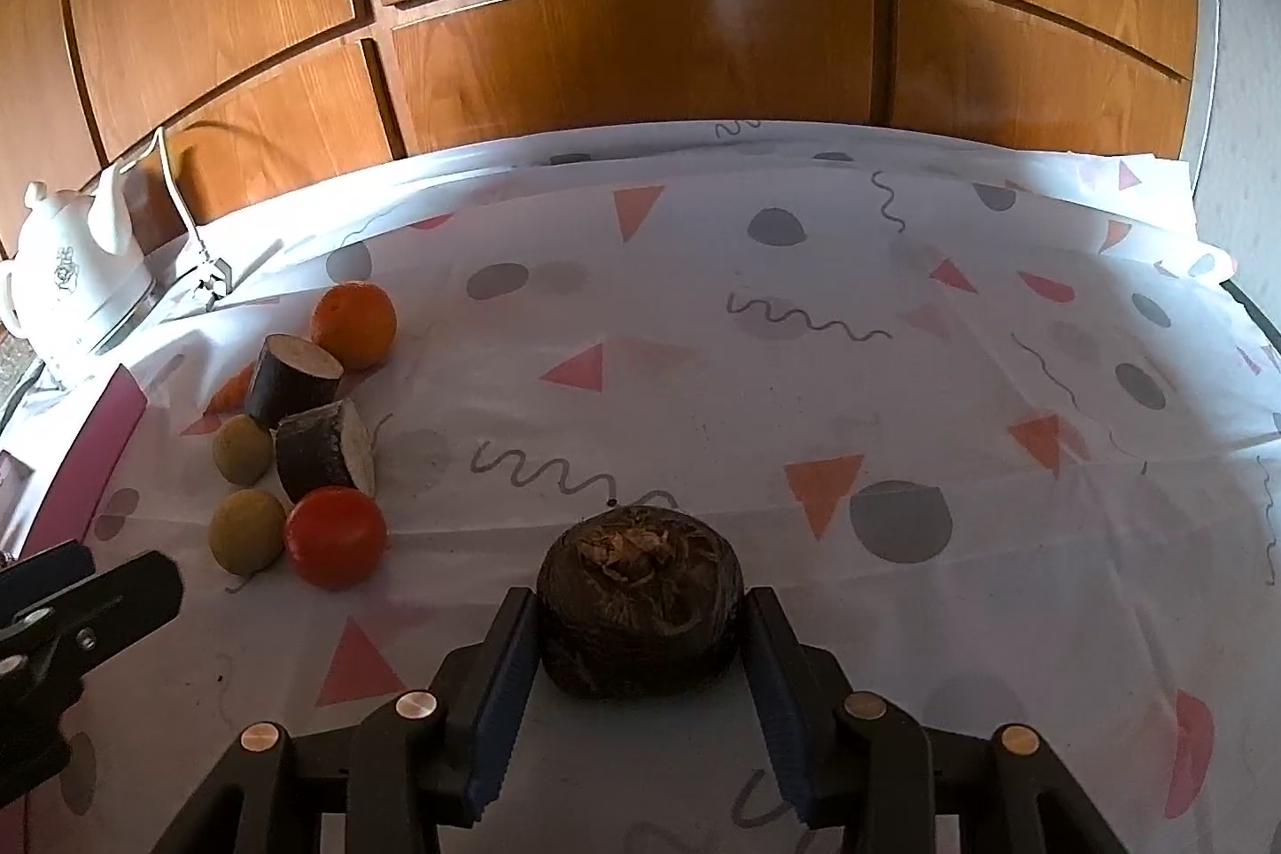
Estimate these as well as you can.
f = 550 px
1. Suppose the lens is sharp at the distance of the carrot. Is the red tomato at [335, 531] blurry from being in front of the focus or behind the focus?
in front of the focus
2. Counting pixel columns from the left edge, does the carrot sit in a higher-numbered column than the dark wrinkled fruit at [640, 590]?
no
3. If this photo were printed on thin paper and viewed through the back against a light, would the carrot appear to the left or right of the dark wrinkled fruit at [640, 590]?
right
4. Turning the image 90 degrees counterclockwise, in which half would the red tomato at [335, 531] land, top or bottom?
bottom
5. To make the carrot as far from the camera as the red tomato at [335, 531], which way would the carrot need to move, away from the camera or toward the camera?
toward the camera
